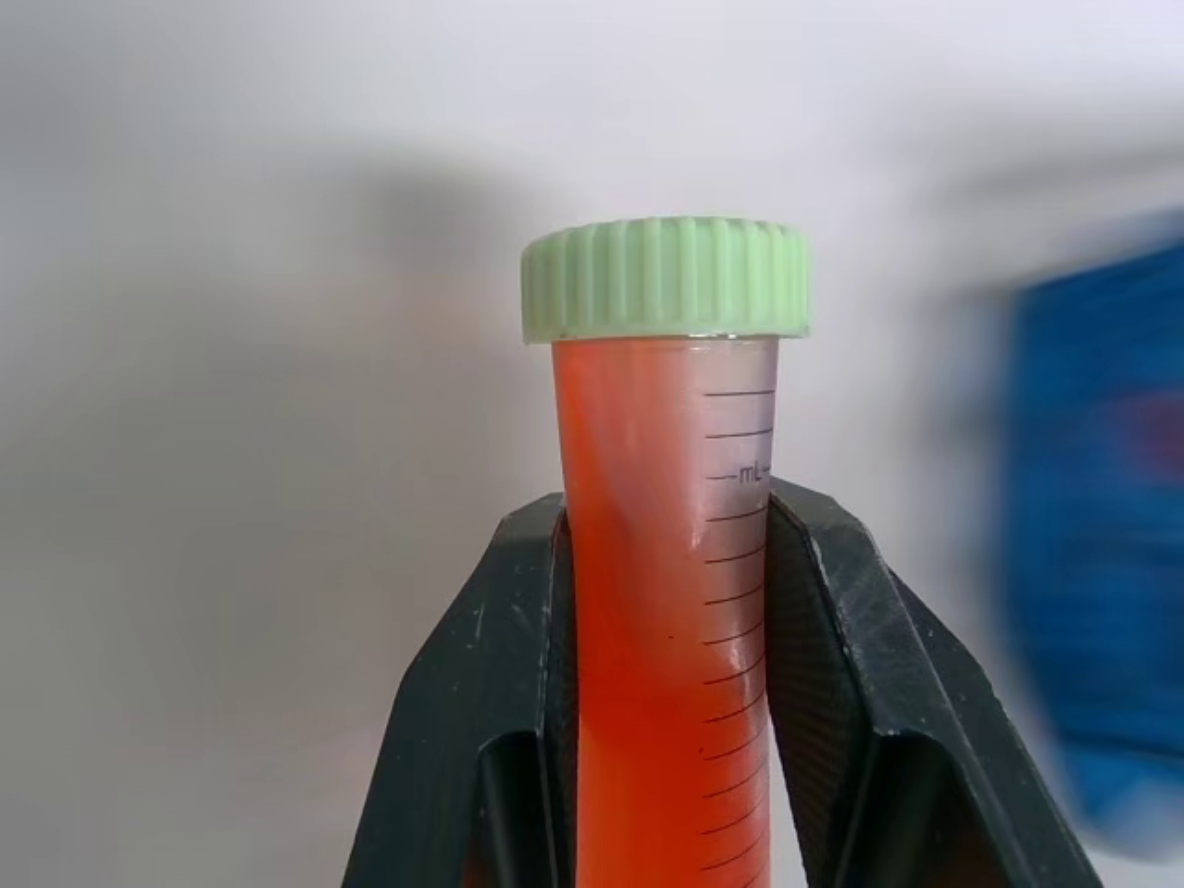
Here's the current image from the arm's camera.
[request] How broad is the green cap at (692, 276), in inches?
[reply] Best guess: 0.5in.
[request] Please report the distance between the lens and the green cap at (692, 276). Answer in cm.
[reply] Its depth is about 7.3cm.
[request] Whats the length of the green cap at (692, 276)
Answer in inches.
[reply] Roughly 1.2in.
